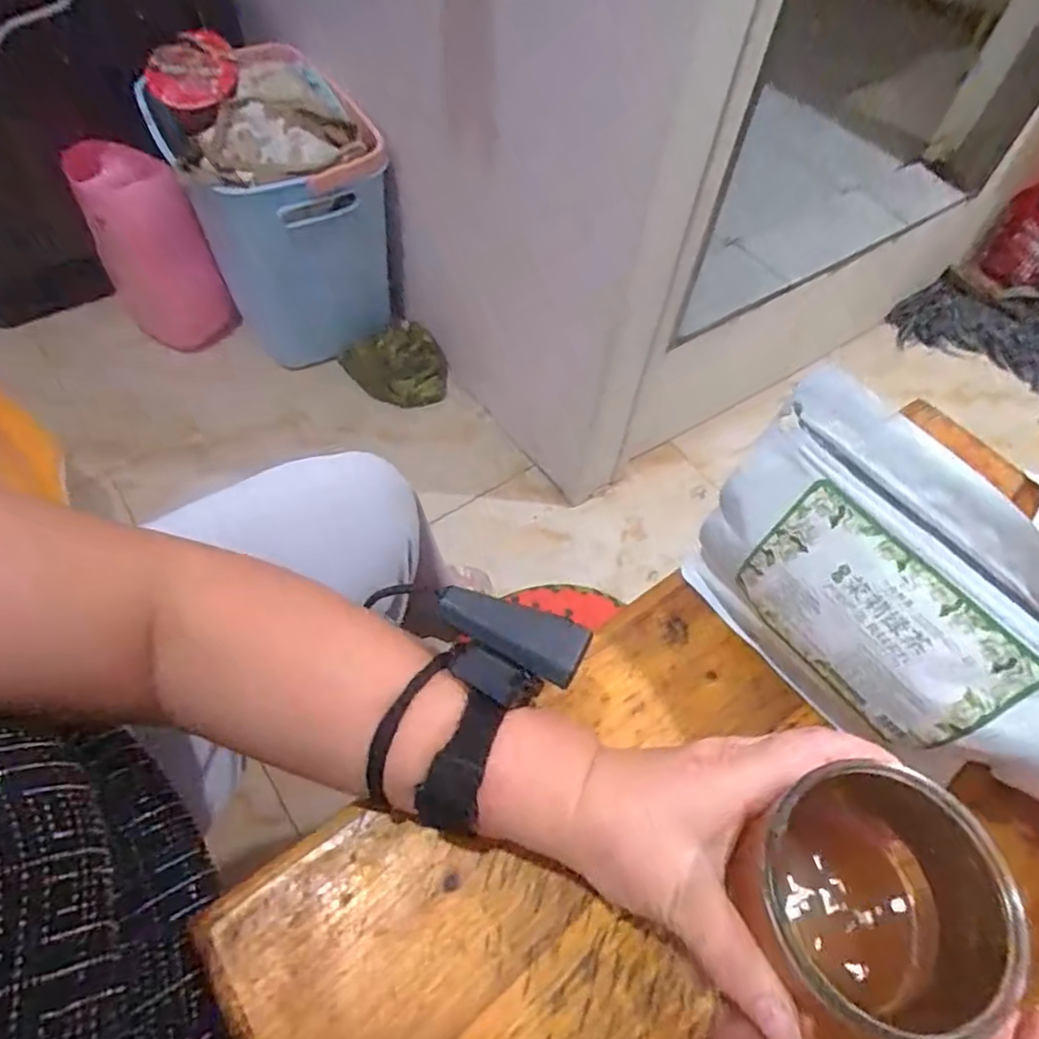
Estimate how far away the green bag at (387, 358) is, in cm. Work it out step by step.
Edge pixels: (338, 363), (447, 363)
Real size: about 18.7 cm
Size in pixels = 447 - 338 = 109 px
Focal length: about 690 px
Distance from the camera = focal length * real size / size in pixels = 690 * 18.7 / 109 = 118.4 cm
